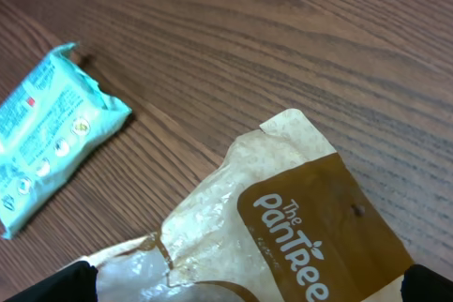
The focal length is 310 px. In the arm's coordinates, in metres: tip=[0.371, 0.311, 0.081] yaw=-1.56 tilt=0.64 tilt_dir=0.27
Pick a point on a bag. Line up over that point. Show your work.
Bag: at (307, 235)
Going straight down, the gripper lands at: (272, 264)
Error right in the picture ≈ 0.015 m
Error up in the picture ≈ 0.012 m
Picture right, in the arm's axes = (cos(yaw), sin(yaw)) = (cos(-1.56), sin(-1.56)) = (0.011, -1.000)
Picture up, in the arm's axes = (-sin(yaw), cos(yaw)) = (1.000, 0.011)
Move = error right * picture right + error up * picture up = 0.015 * (0.011, -1.000) + 0.012 * (1.000, 0.011) = (0.012, -0.015) m
Goal = tip + move = (0.371, 0.311) + (0.012, -0.015) = (0.383, 0.296) m
Distance to move = sqrt(0.012^2 + (-0.015)^2) = 0.019 m
Lined up to begin with (within 0.02 m)? 0.019 < 0.02, so yes
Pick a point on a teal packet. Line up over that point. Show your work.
Teal packet: at (39, 136)
Going straight down, the gripper lands at: (272, 264)
Error right in the picture ≈ -0.162 m
Error up in the picture ≈ 0.074 m
Picture right, in the arm's axes = (cos(yaw), sin(yaw)) = (cos(-1.56), sin(-1.56)) = (0.011, -1.000)
Picture up, in the arm's axes = (-sin(yaw), cos(yaw)) = (1.000, 0.011)
Move = error right * picture right + error up * picture up = -0.162 * (0.011, -1.000) + 0.074 * (1.000, 0.011) = (0.072, 0.163) m
Goal = tip + move = (0.371, 0.311) + (0.072, 0.163) = (0.443, 0.474) m
Distance to move = sqrt(0.072^2 + 0.163^2) = 0.178 m
Lined up to begin with (within 0.02 m)? 0.178 >= 0.02, so no
